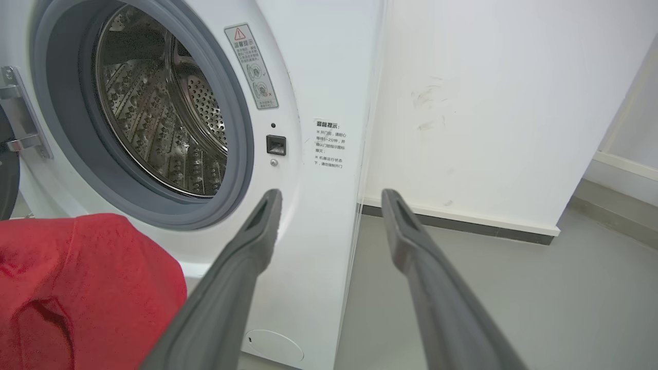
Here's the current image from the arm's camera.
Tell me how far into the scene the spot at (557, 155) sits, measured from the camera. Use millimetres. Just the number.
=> 761
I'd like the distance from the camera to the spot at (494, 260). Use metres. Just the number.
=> 0.821
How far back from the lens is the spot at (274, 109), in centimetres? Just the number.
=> 27.3
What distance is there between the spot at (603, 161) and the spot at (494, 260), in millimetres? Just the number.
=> 891
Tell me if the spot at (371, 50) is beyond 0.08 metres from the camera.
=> Yes
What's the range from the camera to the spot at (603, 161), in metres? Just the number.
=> 1.134
